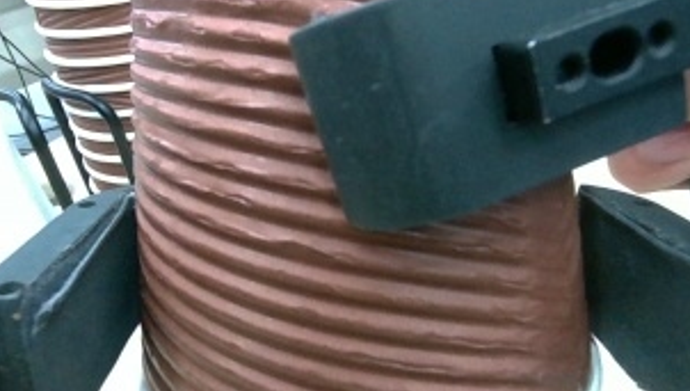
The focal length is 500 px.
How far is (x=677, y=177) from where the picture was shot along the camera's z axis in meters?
0.123

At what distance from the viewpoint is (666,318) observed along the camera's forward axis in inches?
2.82

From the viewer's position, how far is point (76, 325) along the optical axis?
66 millimetres

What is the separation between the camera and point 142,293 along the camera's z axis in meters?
0.081

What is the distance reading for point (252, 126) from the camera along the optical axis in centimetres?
6.0

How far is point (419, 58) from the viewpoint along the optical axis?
4.6 cm

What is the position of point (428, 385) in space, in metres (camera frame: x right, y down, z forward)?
(0.011, 0.024, 0.066)

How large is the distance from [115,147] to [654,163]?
9.45 inches

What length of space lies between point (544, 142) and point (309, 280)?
32mm

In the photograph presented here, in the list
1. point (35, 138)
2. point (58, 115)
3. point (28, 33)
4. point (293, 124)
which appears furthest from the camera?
point (28, 33)

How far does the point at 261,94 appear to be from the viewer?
0.195ft

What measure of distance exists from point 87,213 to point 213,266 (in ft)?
0.092

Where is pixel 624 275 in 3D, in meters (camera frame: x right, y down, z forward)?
(0.042, 0.012, 0.078)

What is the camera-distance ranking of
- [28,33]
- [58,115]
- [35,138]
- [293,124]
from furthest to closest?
[28,33], [58,115], [35,138], [293,124]

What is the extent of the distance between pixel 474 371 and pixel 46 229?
6.5 cm

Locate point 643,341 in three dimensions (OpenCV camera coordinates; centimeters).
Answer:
(4.3, 2.1, 7.6)

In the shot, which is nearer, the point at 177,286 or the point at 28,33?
the point at 177,286

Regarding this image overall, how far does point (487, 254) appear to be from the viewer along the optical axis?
0.213 feet

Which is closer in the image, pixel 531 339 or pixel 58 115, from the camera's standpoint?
pixel 531 339

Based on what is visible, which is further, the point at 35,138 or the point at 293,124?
the point at 35,138

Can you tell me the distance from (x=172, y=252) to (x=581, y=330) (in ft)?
0.206

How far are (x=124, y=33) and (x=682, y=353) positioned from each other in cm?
24.0

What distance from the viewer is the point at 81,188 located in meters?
0.401
